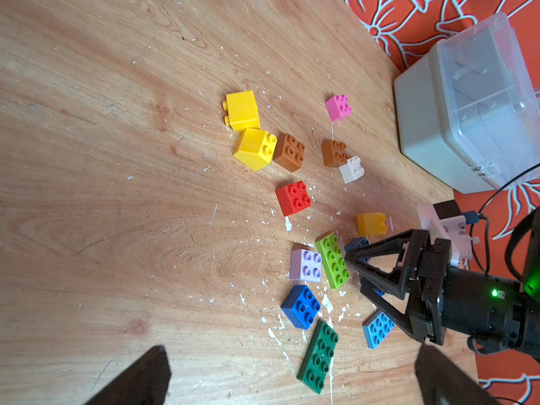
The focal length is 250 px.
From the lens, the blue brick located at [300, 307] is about 27.0 centimeters away.
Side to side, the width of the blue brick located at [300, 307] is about 4.0 centimeters.
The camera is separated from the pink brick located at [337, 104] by 39.0 centimeters.
